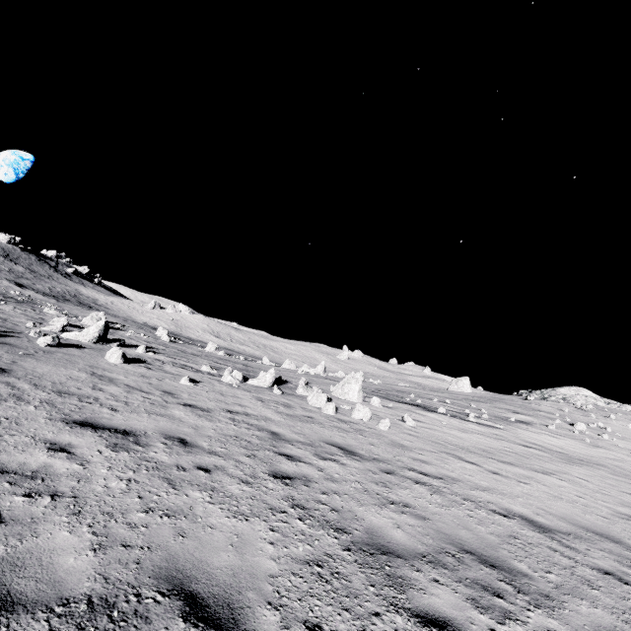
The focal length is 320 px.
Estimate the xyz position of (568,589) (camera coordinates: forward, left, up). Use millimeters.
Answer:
(4461, -3576, -3868)

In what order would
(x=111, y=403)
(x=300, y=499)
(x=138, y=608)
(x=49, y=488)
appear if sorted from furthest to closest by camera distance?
(x=111, y=403), (x=300, y=499), (x=49, y=488), (x=138, y=608)

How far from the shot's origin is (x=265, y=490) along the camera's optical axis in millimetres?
5199

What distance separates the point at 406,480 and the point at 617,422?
96.7ft

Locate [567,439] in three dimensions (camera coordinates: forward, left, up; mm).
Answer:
(18016, -14384, -7066)

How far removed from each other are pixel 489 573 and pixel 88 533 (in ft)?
16.7

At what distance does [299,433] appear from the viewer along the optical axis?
884 cm

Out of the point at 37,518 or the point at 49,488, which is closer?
the point at 37,518

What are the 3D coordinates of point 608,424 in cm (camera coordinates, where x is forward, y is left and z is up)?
(2441, -2269, -843)

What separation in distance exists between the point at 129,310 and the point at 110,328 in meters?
50.1

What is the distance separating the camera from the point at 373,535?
15.2ft

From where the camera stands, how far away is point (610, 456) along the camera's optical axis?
16.0 m

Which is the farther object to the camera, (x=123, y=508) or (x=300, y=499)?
(x=300, y=499)

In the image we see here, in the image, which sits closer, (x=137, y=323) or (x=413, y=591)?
(x=413, y=591)

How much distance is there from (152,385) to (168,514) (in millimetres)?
7318

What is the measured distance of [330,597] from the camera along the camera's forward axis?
10.8 ft

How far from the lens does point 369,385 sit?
24844 millimetres

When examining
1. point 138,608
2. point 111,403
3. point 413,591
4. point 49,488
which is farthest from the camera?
point 111,403

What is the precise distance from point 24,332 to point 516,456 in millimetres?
21723

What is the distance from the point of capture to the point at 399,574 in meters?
3.92

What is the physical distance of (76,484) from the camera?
4.14 m

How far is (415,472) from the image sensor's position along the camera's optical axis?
7730 mm

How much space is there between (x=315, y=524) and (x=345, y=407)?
9.18 metres
